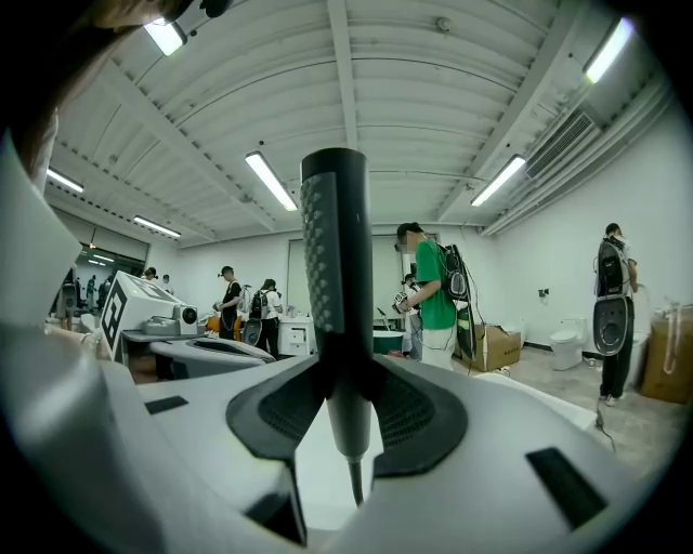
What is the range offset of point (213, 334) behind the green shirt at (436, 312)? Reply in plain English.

It's 1.88 metres deeper.

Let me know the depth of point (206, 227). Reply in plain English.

Its depth is about 3.43 metres.

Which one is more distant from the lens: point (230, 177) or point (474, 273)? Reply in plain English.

Point (474, 273) sits farther back.

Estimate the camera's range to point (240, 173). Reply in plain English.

Somewhere near 1.97 metres.

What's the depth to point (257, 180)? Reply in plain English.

Depth: 2.18 metres.

